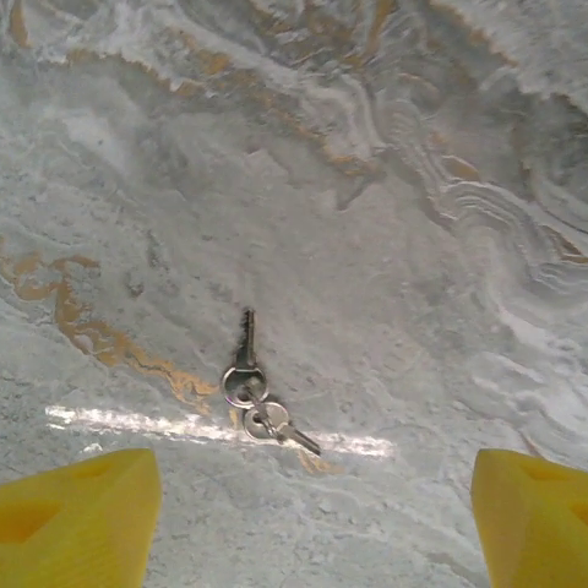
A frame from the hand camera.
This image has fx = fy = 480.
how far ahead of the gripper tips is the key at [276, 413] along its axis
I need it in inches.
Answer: About 2.1 inches.
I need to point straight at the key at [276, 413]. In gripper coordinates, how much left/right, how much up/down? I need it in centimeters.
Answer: You'd move 1.0 centimeters to the left and 3.0 centimeters down.
